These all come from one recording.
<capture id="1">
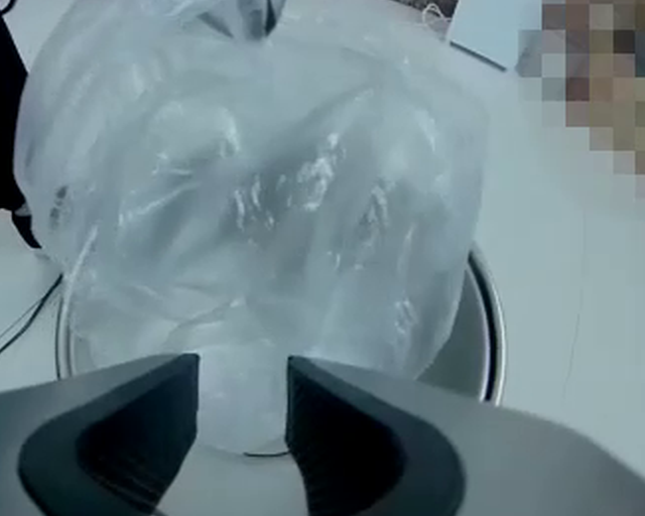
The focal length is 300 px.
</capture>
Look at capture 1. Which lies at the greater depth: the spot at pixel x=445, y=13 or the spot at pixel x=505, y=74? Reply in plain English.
The spot at pixel x=445, y=13 is deeper.
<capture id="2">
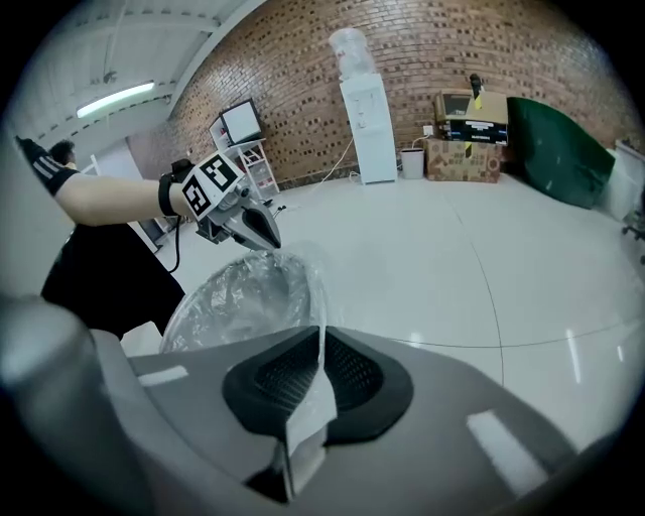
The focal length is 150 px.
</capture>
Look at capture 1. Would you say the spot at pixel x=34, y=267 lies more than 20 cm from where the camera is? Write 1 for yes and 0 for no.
1
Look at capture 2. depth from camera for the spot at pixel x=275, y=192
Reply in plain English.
Somewhere near 199.9 cm.
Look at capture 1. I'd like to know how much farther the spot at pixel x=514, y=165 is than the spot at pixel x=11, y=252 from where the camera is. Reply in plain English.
It's 36.9 cm farther away.
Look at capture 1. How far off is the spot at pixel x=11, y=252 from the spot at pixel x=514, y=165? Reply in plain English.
Straight line: 117.8 cm.
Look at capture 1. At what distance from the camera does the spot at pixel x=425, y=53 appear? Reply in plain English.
I'd estimate 98.0 cm.
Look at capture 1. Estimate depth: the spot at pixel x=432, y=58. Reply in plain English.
Its depth is about 96.3 cm.
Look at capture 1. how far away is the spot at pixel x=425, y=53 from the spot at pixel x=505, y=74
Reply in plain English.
Looks like 35.9 cm.
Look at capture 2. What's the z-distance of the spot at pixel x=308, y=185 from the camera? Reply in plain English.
It's about 187.7 cm away.
